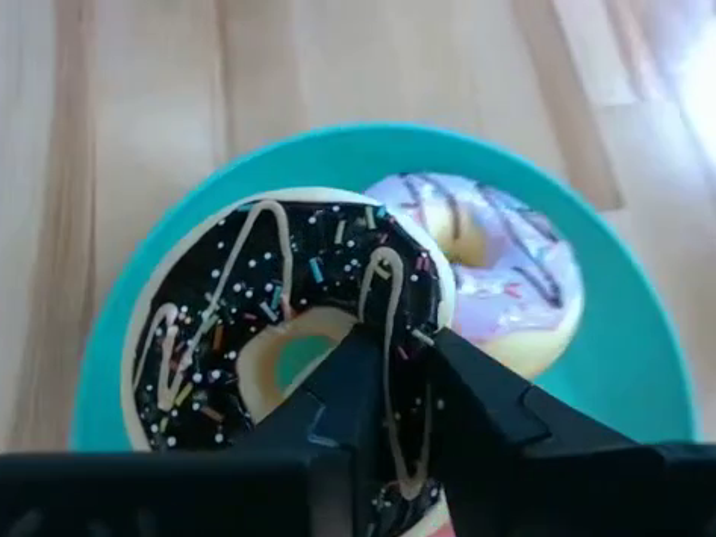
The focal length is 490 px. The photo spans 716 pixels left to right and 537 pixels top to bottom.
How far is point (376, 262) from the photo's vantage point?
0.106m

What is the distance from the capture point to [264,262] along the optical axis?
0.368 ft

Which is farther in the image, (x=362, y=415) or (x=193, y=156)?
(x=193, y=156)

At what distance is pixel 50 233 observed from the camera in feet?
0.620

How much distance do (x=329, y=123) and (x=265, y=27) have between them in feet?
0.187

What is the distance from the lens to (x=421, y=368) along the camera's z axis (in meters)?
0.096

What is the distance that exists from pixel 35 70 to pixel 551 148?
22.7cm

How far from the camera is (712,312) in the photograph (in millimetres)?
208

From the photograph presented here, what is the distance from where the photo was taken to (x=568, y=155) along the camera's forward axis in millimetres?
224

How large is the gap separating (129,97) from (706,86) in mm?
274

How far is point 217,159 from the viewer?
205 millimetres

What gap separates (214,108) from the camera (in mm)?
212

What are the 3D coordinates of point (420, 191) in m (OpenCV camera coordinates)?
(0.022, -0.027, 0.175)

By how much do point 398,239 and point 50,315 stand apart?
5.67 inches

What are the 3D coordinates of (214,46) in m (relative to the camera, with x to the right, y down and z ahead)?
(-0.064, -0.100, 0.221)

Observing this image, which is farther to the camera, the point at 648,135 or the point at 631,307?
the point at 648,135

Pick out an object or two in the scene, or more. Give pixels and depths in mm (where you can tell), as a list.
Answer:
- chocolate donut (282,353): 112 mm
- pink donut (435,528)

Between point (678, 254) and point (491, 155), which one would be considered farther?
point (678, 254)
